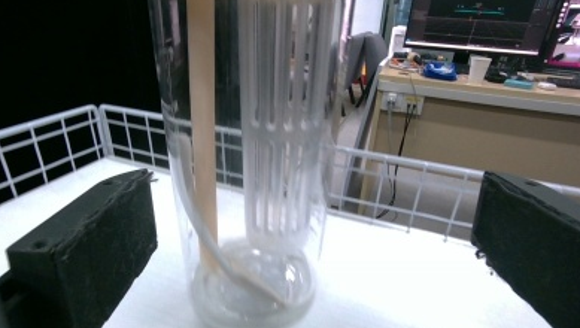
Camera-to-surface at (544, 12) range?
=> Approximately 1.4 m.
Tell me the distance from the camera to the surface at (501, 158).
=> Looks like 1.3 m.
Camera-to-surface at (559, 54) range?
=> It's roughly 1.4 m from the lens.
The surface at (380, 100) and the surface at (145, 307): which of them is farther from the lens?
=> The surface at (380, 100), it's more distant.
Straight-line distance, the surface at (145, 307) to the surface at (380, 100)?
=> I'd say 1.4 m.
